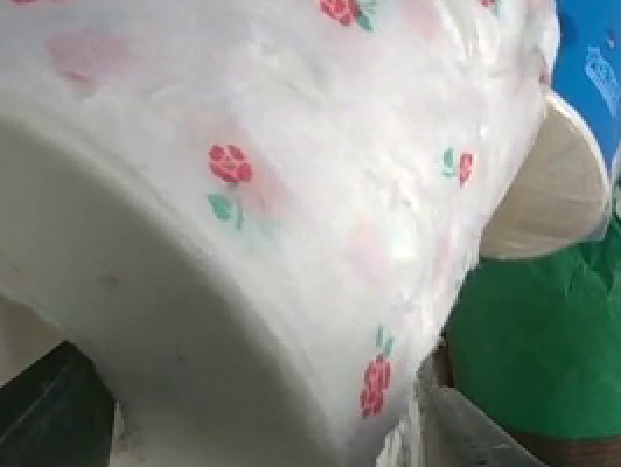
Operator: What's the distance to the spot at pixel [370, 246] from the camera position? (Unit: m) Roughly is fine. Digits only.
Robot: 0.13
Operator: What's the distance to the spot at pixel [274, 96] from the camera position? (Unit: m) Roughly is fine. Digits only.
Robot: 0.12
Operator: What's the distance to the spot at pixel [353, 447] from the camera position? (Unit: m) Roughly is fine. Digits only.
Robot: 0.13
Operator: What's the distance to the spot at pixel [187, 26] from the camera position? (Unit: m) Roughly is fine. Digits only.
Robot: 0.12
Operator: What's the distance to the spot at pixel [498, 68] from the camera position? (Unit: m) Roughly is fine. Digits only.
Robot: 0.16
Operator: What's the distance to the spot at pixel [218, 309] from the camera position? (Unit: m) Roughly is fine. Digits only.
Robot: 0.11
